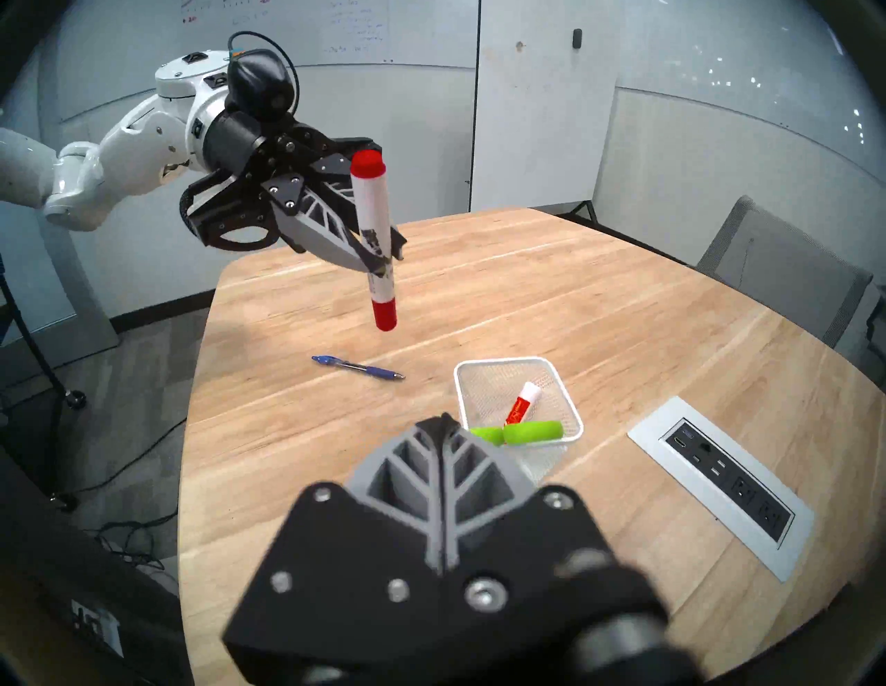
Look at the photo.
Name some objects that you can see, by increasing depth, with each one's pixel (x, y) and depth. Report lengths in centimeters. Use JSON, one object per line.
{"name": "green marker", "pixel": [522, 433], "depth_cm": 17.9}
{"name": "red glue stick", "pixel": [530, 392], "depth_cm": 32.5}
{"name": "white mesh basket", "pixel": [487, 390], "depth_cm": 34.2}
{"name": "whiteboard", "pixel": [547, 74], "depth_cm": 186.4}

